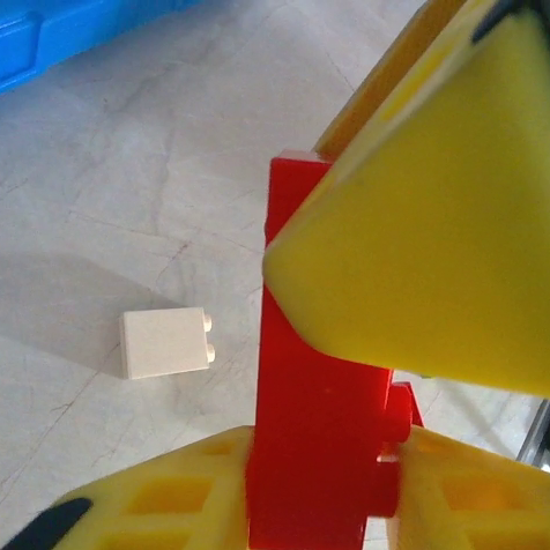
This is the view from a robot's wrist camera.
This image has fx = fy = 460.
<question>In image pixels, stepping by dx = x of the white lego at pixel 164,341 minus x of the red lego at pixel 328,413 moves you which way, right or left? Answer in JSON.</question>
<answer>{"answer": "left"}</answer>
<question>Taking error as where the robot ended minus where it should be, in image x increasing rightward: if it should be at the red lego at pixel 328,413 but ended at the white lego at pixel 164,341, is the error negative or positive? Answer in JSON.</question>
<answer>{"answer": "negative"}</answer>
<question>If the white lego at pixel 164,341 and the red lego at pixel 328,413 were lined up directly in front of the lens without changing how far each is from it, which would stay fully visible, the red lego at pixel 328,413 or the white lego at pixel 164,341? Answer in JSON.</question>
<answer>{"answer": "the red lego"}</answer>
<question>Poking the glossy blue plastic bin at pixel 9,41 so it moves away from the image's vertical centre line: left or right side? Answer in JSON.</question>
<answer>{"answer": "right"}</answer>
